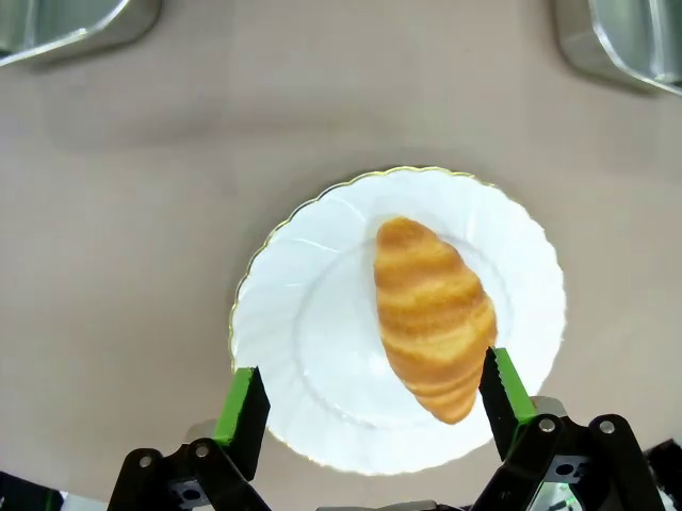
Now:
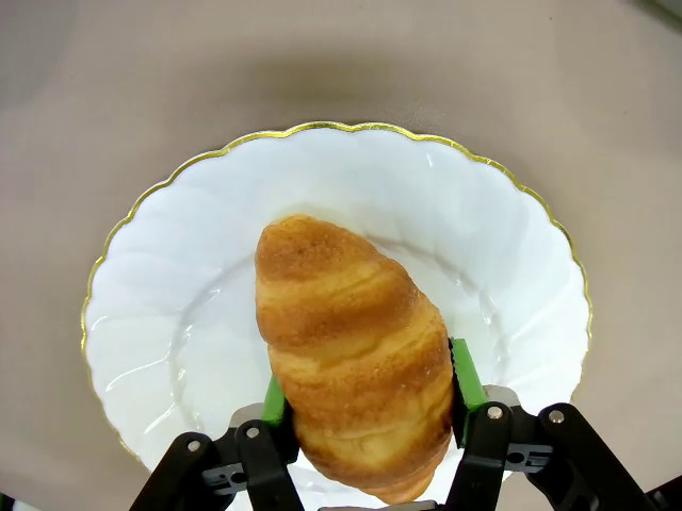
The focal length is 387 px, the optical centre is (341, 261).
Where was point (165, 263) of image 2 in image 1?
[305, 250]
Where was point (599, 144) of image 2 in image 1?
[559, 171]
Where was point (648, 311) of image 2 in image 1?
[609, 281]
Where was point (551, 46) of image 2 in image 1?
[526, 114]
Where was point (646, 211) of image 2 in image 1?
[596, 211]
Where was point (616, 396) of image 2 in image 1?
[597, 349]
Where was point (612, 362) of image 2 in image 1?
[588, 320]
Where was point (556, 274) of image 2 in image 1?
[537, 251]
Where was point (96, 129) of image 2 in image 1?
[253, 165]
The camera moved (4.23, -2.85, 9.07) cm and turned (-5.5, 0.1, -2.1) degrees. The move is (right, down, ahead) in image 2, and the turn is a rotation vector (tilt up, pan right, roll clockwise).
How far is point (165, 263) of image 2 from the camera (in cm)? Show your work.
Same point in image 1: (305, 250)
Lens distortion: too large to triangulate
Depth ≈ 12.8 cm
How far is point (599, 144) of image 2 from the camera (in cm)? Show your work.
Same point in image 1: (559, 171)
Lens distortion: too large to triangulate
Depth ≈ 12.8 cm
